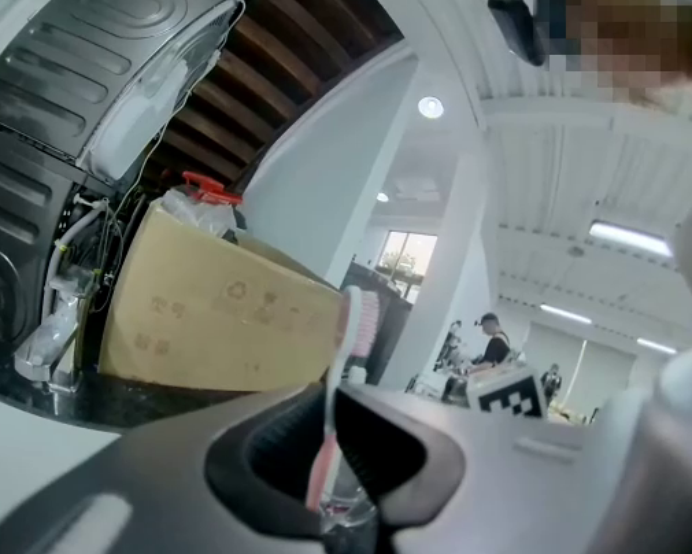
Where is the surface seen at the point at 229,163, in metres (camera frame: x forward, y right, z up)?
(1.699, -1.123, 1.134)

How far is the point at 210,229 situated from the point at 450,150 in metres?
2.103

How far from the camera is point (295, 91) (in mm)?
1243

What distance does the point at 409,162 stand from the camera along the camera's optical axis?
214.3 cm

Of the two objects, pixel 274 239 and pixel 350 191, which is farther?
pixel 274 239

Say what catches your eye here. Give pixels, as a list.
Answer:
- pink toothbrush (322, 468)

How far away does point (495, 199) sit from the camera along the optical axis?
2.202 m

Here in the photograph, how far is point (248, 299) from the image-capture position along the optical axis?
332 mm

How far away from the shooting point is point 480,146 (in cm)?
145.0

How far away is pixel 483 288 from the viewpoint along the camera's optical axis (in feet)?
13.060

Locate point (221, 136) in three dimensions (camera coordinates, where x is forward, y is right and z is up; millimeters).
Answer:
(1399, -1050, 1240)

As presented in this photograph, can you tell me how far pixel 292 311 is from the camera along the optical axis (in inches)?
15.74

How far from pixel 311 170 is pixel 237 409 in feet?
4.387

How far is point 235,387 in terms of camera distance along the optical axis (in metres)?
0.368

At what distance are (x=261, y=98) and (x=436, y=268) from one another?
1.809m

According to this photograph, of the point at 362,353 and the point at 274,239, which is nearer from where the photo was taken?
the point at 362,353

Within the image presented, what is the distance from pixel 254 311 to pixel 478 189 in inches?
68.34

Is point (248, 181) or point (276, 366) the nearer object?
point (276, 366)
